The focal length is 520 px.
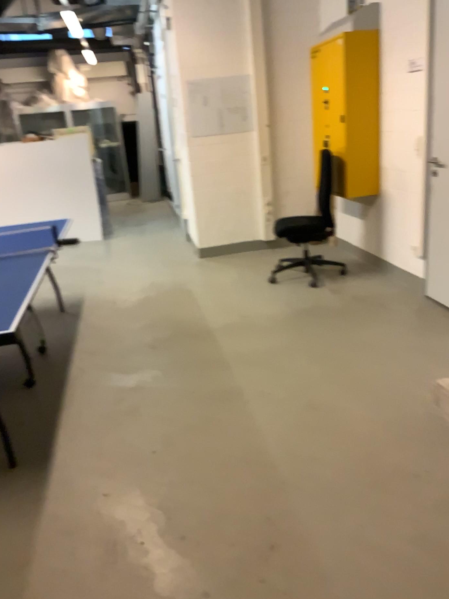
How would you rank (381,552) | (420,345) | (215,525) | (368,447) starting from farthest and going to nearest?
(420,345), (368,447), (215,525), (381,552)

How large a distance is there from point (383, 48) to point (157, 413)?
3339mm

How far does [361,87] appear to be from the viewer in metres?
4.23

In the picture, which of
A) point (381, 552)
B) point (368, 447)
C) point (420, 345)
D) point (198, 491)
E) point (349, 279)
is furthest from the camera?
point (349, 279)

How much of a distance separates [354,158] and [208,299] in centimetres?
172

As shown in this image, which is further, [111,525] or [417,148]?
[417,148]

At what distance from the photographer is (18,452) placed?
99.5 inches

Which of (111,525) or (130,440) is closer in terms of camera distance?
(111,525)

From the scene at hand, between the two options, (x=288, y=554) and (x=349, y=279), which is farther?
(x=349, y=279)

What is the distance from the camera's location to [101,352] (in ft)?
11.6

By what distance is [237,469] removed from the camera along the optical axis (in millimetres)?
2261

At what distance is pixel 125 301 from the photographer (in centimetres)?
451

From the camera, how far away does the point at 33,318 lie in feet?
12.5

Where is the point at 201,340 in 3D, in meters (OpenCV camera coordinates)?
(-0.16, 0.28, 3.62)

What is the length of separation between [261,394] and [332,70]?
289cm

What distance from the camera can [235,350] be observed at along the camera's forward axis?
3.42 metres

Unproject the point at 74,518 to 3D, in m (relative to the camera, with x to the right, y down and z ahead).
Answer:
(-0.59, 0.86, 2.06)

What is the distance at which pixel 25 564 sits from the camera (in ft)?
6.13

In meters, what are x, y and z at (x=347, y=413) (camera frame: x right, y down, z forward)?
(0.61, 0.57, 2.59)

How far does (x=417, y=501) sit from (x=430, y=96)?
2.74m

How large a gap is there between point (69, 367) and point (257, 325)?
4.34 ft

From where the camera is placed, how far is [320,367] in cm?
309

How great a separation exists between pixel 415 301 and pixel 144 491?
2.60 m
